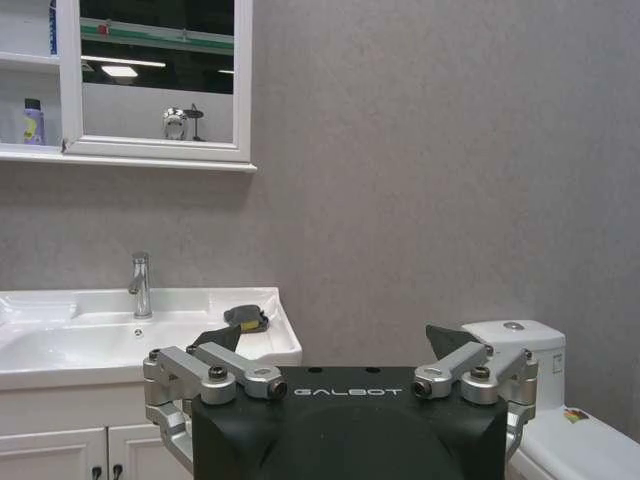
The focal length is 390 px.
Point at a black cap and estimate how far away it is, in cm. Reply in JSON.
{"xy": [32, 104], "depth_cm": 97.2}
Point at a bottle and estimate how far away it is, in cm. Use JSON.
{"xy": [34, 132], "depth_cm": 97.1}
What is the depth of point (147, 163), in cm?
97.1
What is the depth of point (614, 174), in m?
1.408
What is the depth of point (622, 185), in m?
1.421
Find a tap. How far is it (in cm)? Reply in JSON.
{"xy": [138, 287], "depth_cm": 106.0}
